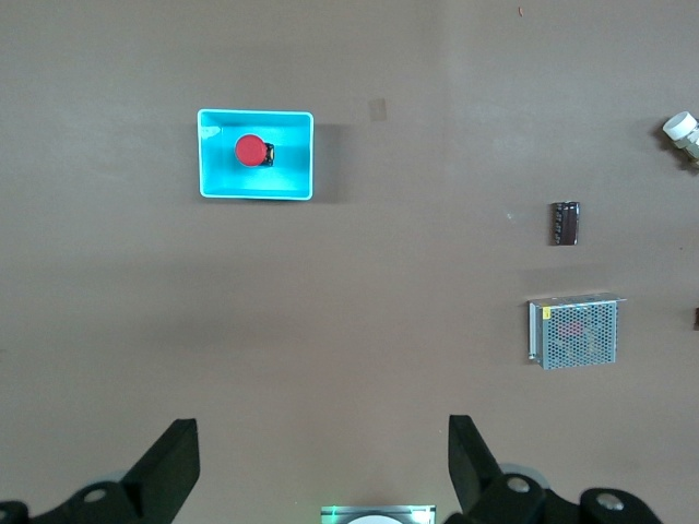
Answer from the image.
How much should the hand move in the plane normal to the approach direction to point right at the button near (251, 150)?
You'd move 11.5 centimeters left and 17.4 centimeters up.
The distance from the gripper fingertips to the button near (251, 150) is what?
Around 42.8 centimeters to the button near (251, 150).
